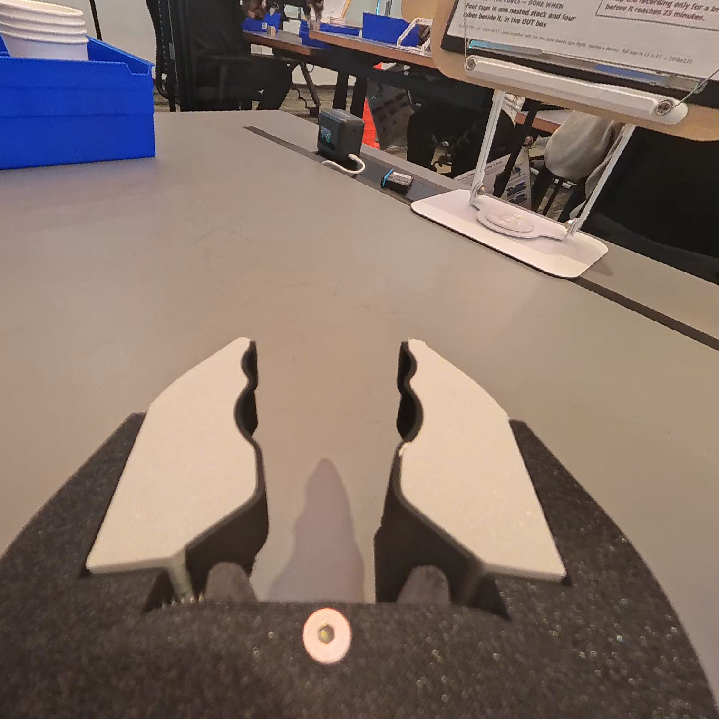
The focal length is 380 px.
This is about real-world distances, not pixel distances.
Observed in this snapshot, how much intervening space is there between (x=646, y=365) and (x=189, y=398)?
0.375 metres

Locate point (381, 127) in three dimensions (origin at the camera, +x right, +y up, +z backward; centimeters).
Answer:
(13.7, 162.4, -276.1)

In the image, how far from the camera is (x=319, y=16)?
247.0cm

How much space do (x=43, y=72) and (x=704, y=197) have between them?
1.282 metres

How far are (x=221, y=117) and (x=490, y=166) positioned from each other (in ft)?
3.860

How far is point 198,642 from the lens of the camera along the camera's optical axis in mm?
46

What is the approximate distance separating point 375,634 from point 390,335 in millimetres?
266

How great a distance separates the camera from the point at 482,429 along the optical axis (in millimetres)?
91

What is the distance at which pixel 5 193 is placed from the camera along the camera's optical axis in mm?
364

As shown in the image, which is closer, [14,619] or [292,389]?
[14,619]

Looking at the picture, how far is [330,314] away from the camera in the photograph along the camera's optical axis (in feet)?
1.026

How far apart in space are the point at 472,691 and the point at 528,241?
529mm

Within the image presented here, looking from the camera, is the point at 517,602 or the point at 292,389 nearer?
the point at 517,602

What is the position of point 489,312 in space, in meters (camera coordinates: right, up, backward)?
(0.116, 0.042, -0.360)

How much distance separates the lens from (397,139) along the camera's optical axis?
2850 millimetres

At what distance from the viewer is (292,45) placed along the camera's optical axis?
2136 millimetres

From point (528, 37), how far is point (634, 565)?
1.665 feet

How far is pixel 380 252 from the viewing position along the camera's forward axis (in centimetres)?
41.4

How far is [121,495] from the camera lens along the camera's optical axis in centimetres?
6.7

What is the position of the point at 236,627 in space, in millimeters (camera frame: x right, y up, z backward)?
(-16, -35, -47)
